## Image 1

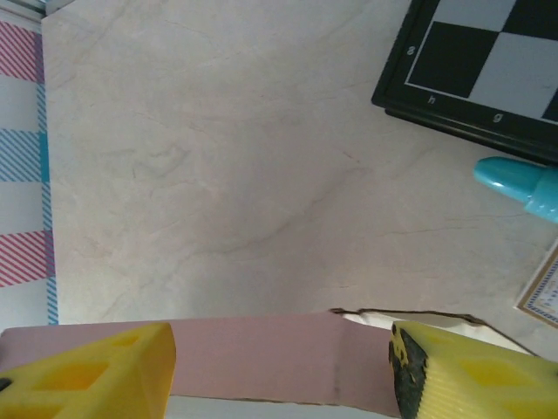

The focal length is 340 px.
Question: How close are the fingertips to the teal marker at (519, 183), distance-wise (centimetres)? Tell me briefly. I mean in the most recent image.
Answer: 19.8 cm.

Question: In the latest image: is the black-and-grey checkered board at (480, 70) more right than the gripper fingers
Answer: Yep.

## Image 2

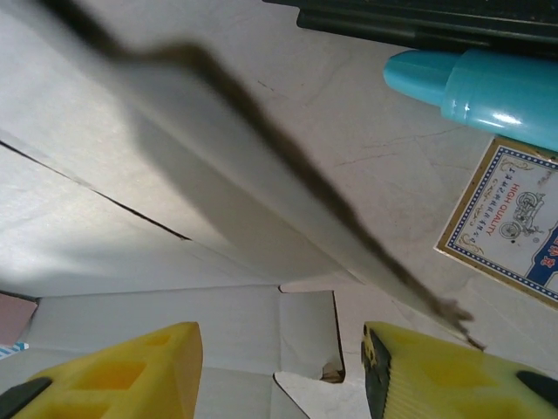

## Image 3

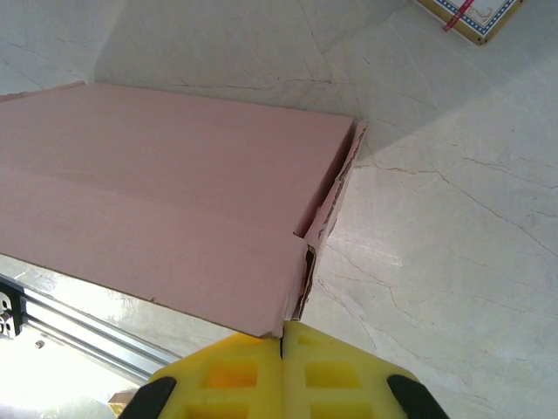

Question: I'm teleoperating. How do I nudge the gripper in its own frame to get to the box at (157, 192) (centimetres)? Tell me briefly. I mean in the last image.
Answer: Should be 4.1 cm left, 2.8 cm up and 3.6 cm forward.

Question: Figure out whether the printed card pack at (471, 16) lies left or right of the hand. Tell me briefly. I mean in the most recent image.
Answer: Should be right.

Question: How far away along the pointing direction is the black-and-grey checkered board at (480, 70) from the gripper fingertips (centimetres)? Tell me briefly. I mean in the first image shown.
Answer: Roughly 15.5 cm.

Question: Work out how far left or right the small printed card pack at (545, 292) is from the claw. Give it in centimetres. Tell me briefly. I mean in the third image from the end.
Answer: About 16.8 cm right.

